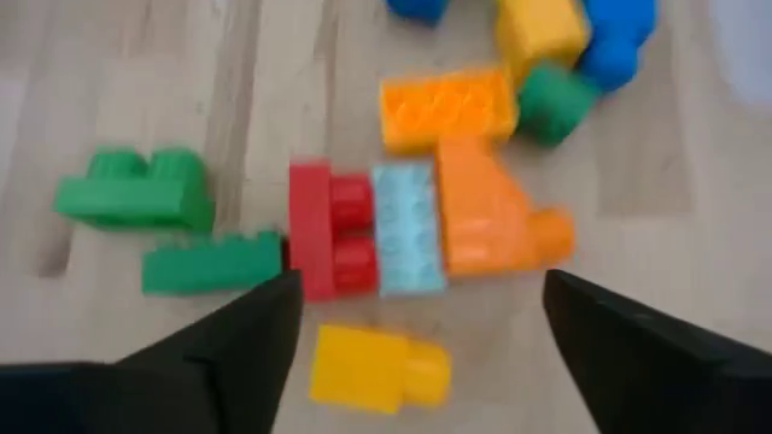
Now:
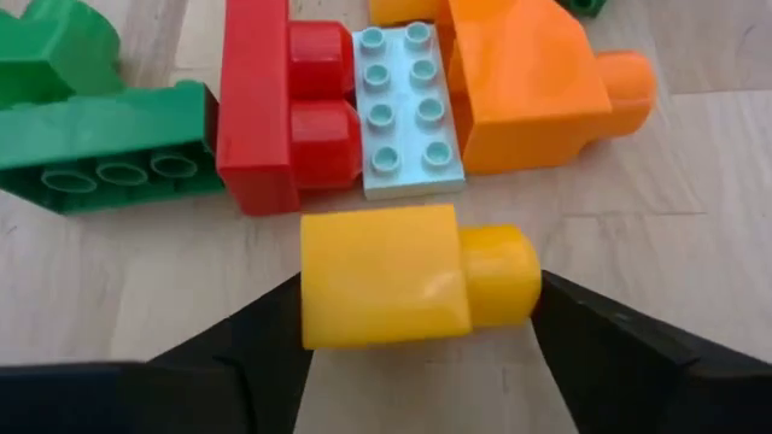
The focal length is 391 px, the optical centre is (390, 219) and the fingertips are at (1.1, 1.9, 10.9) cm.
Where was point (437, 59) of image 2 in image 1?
[432, 195]
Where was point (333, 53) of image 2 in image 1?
[359, 200]
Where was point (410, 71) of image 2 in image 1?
[412, 207]
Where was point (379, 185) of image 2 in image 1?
[390, 290]
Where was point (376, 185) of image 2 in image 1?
[388, 290]
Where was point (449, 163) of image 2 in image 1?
[435, 278]
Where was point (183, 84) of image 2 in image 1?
[266, 236]
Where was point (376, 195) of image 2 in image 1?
[388, 293]
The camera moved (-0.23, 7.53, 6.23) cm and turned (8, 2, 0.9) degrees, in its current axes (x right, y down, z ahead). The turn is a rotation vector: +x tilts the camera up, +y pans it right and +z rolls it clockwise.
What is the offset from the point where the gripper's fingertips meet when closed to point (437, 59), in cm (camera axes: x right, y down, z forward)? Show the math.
Same point in image 1: (432, 195)
Lens distortion: small
Without the rotation = (432, 195) rotated by (-8, -2, -0.9) degrees = (418, 249)
Shift in y = 249 − 59 = 190 px
Pixels from centre = 249 − 219 = 30 px
Depth = (focal length × move down − pixels from centre × move ahead) ÷ shift = (391 × 7.53 − 30 × 6.23) ÷ 190 = (2944.23 − 186.9) ÷ 190 = 2757.33 ÷ 190 = 14.5 cm
Right of the camera = (x − centre x) × depth ÷ focal length = (437 − 390) × 14.5 ÷ 391 = 1.7 cm
Down from the camera = (y − centre y) × depth ÷ focal length = (59 − 219) × 14.5 ÷ 391 = -5.9 cm
Offset = (right, down, depth) − fingertips = (1.7, -5.9, 14.5) − (1.1, 1.9, 10.9) = (0.6, -7.8, 3.6) cm
Between the fingers? no
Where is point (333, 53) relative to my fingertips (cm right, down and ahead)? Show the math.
Same point in image 1: (359, 200)
Lens distortion: small
Without the rotation = (359, 200) rotated by (-8, -2, -0.9) degrees = (345, 255)
Shift in y = 255 − 53 = 202 px
Pixels from centre = 255 − 219 = 36 px
Depth = (focal length × move down − pixels from centre × move ahead) ÷ shift = (391 × 7.53 − 36 × 6.23) ÷ 202 = (2944.23 − 224.28) ÷ 202 = 2719.95 ÷ 202 = 13.5 cm
Right of the camera = (x − centre x) × depth ÷ focal length = (333 − 390) × 13.5 ÷ 391 = -2.0 cm
Down from the camera = (y − centre y) × depth ÷ focal length = (53 − 219) × 13.5 ÷ 391 = -5.7 cm
Offset = (right, down, depth) − fingertips = (-2.0, -5.7, 13.5) − (1.1, 1.9, 10.9) = (-3.1, -7.6, 2.6) cm
Between the fingers? no
